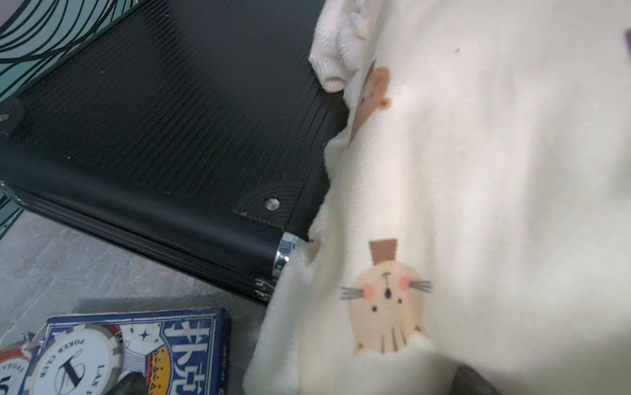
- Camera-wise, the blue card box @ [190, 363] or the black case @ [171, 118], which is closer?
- the blue card box
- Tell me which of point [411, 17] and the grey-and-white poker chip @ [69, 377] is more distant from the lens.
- the grey-and-white poker chip @ [69, 377]
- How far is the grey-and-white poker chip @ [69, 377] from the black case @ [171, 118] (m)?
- 0.13 m
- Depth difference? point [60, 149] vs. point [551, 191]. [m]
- 0.07 m
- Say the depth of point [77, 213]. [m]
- 0.16 m
